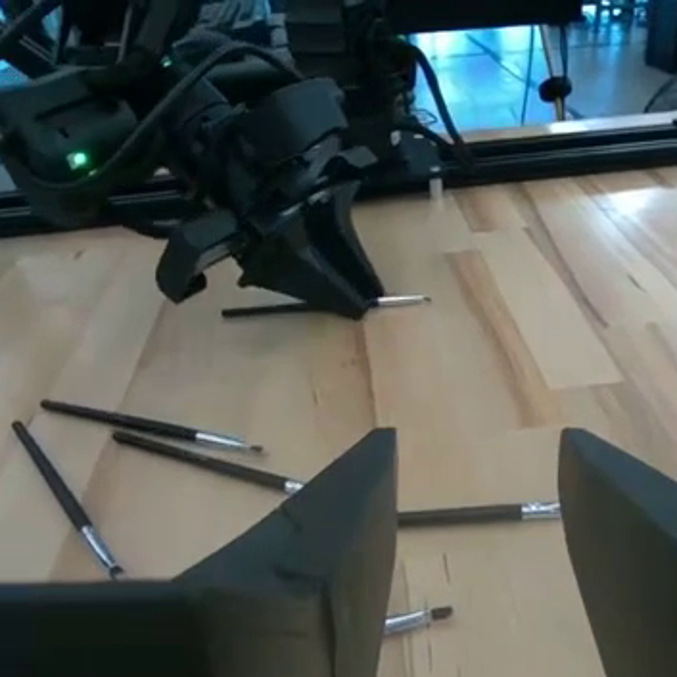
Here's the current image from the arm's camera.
Determine the vertical component, in the gripper camera image, of the lone brush at pixel x=476, y=513's offset from the gripper's pointing line.
Answer:
down 4.0 in
From the tips of the fingers, how far forward along the approach axis is the lone brush at pixel x=476, y=513?
Answer:
approx. 4.9 in
